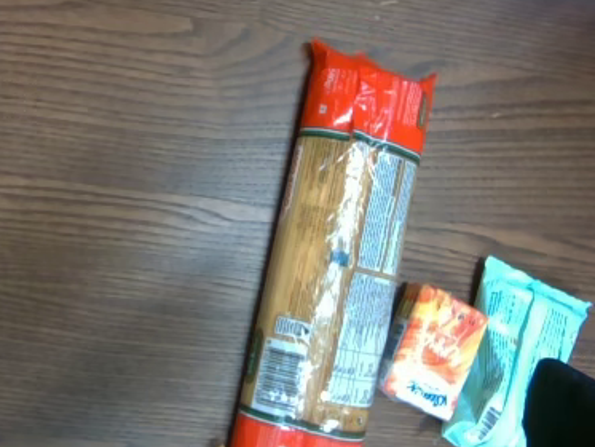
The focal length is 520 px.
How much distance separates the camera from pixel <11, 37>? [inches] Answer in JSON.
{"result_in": 12.6}
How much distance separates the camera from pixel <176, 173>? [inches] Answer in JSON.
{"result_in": 13.5}
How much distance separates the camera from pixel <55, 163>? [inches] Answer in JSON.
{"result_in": 12.7}
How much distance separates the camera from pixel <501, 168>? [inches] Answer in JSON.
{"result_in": 15.6}
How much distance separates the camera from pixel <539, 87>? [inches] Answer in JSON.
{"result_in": 16.1}
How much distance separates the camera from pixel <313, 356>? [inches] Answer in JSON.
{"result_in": 12.6}
